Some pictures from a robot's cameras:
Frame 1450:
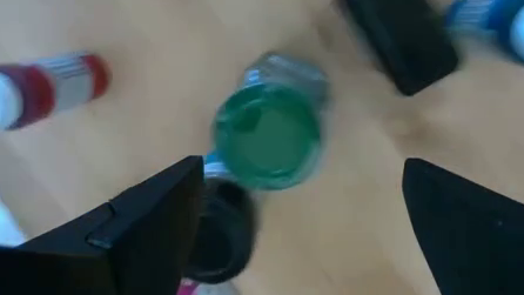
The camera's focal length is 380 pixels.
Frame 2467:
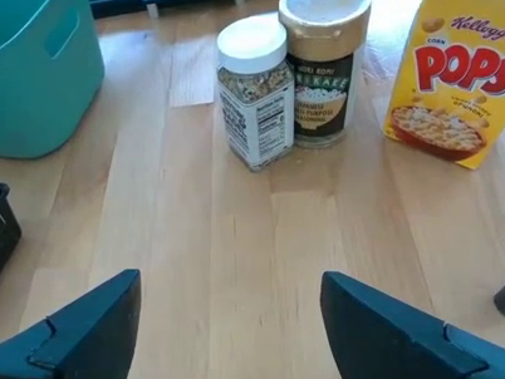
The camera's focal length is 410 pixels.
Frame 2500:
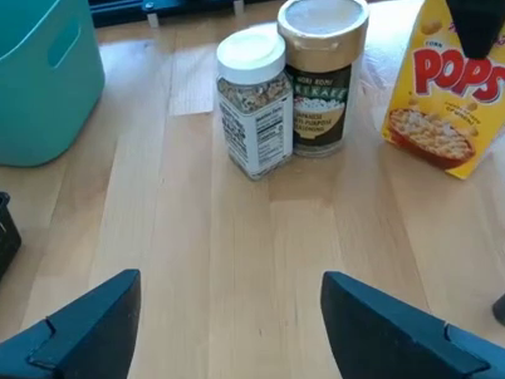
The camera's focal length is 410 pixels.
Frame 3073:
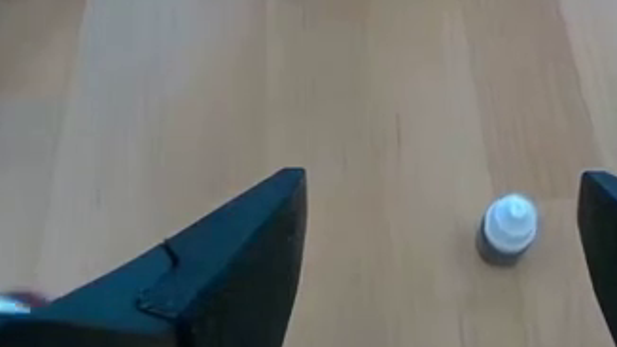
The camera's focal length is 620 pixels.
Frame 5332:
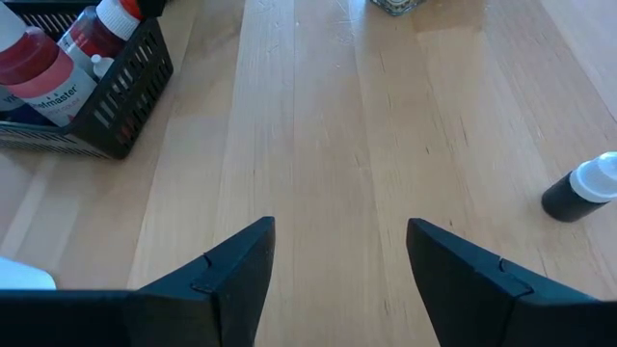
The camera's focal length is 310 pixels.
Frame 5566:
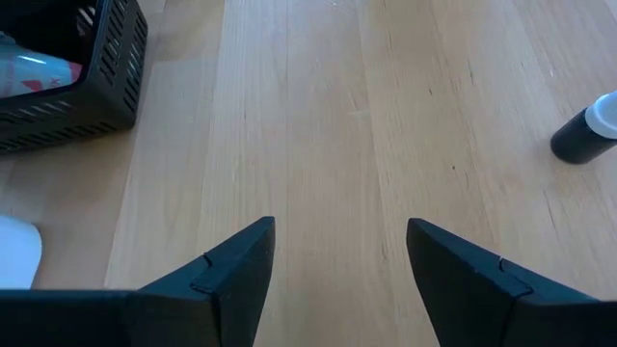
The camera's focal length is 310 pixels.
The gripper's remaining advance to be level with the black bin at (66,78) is 75 millimeters.
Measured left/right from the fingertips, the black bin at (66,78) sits 140 millimeters left.
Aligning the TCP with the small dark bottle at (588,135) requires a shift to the right.
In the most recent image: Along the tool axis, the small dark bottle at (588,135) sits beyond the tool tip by 33 millimeters.
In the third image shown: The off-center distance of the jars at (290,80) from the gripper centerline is 58 millimeters right.
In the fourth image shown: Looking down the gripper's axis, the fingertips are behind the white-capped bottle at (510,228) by 84 millimeters.
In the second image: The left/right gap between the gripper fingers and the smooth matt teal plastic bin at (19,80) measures 148 millimeters left.
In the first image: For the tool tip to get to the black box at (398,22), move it 45 millimeters right, 34 millimeters up and 64 millimeters forward.
